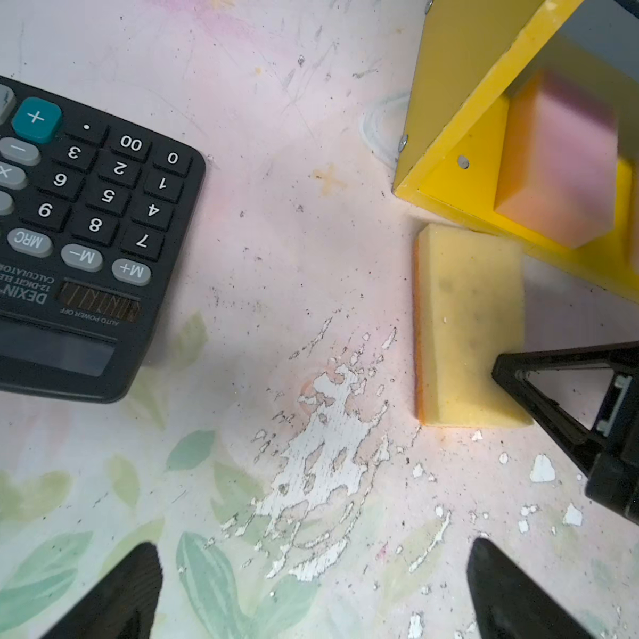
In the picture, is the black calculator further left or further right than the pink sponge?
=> Left
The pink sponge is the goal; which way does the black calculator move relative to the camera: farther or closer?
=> Farther
